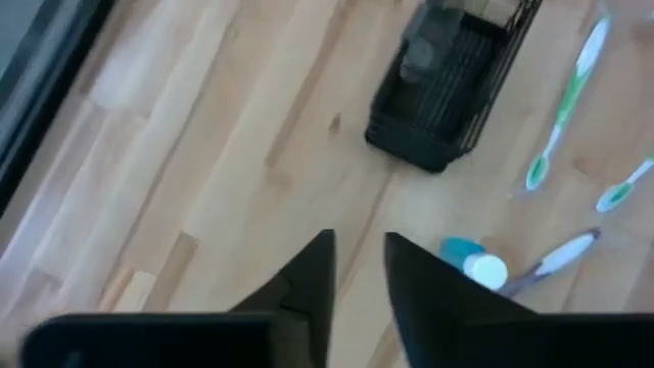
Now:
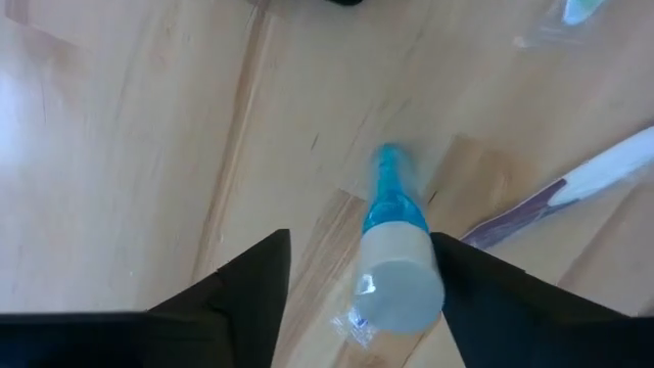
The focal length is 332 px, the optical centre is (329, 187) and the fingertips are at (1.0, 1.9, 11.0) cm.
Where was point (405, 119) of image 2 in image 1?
[458, 225]
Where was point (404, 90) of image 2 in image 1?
[457, 211]
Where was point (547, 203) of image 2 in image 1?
[534, 275]
